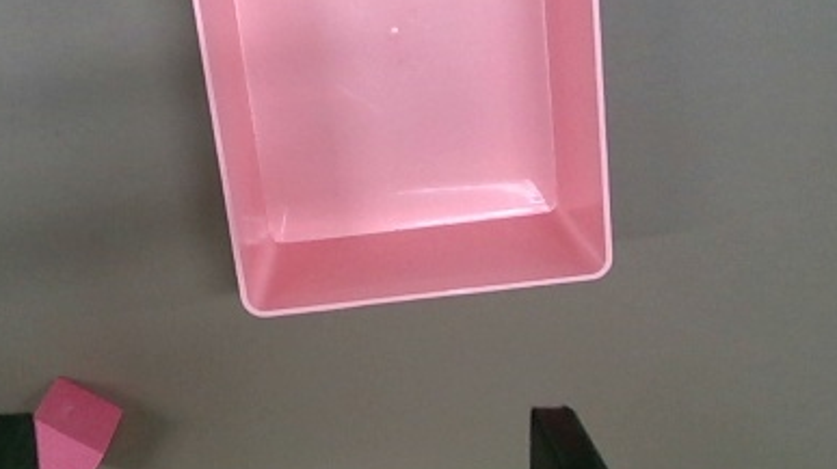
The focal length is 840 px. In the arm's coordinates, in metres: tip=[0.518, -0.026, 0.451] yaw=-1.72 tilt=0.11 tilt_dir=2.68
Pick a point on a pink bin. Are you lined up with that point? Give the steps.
Pink bin: pixel (578, 27)
Where the gripper would land: (340, 58)
Gap right in the image ≈ 0.153 m
Gap up in the image ≈ 0.029 m
Image right, in the arm's axes = (cos(yaw), sin(yaw)) = (cos(-1.72), sin(-1.72)) = (-0.149, -0.989)
Image up, in the arm's axes = (-sin(yaw), cos(yaw)) = (0.989, -0.149)
Move = gap right · image right + gap up · image up = 0.153 · (-0.149, -0.989) + 0.029 · (0.989, -0.149) = (0.006, -0.156) m
Goal = tip + move = (0.518, -0.026) + (0.006, -0.156) = (0.524, -0.182) m
Distance to move = √(0.006² + (-0.156)²) = 0.156 m
Lined up (within 0.02 m)? 0.156 ≥ 0.02, so no
